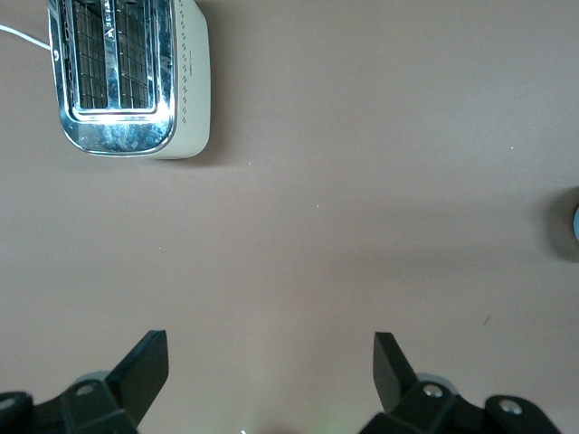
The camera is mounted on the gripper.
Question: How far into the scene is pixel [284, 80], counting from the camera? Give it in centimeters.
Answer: ~59 cm

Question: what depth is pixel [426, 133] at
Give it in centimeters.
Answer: ~59 cm

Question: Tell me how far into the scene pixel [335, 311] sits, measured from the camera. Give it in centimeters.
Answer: ~64 cm

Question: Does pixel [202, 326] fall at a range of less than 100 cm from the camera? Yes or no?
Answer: yes

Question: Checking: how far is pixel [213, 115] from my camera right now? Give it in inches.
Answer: ~24 in

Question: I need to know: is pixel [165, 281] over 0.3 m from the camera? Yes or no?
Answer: yes

